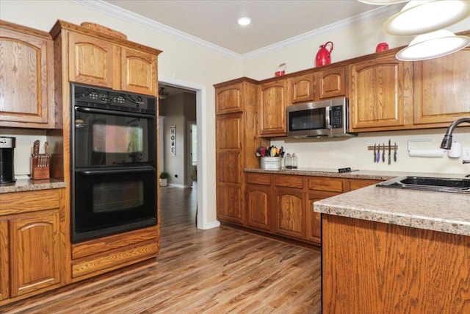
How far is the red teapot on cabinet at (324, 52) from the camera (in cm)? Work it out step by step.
Edge pixels: (326, 42), (322, 66)
Real size ≈ 30.1 cm
Size in pixels = sqrt((326 - 322)^2 + (66 - 42)^2) = 24 px
Focal length ≈ 270 px
Distance from the camera = focal length * real size / size in pixels = 270 * 30.1 / 24 = 338.6 cm
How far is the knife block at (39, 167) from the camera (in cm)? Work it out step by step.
Edge pixels: (40, 154), (40, 180)
Real size ≈ 21.9 cm
Size in pixels = 180 - 154 = 26 px
Distance from the camera = focal length * real size / size in pixels = 270 * 21.9 / 26 = 227.4 cm
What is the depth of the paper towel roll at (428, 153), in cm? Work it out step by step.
Edge pixels: (408, 153), (444, 153)
Real size ≈ 36.8 cm
Size in pixels = 444 - 408 = 36 px
Distance from the camera = focal length * real size / size in pixels = 270 * 36.8 / 36 = 276.0 cm
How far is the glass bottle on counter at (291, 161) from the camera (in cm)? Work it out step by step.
Edge pixels: (290, 153), (290, 169)
Real size ≈ 22.9 cm
Size in pixels = 169 - 153 = 16 px
Distance from the camera = focal length * real size / size in pixels = 270 * 22.9 / 16 = 386.4 cm
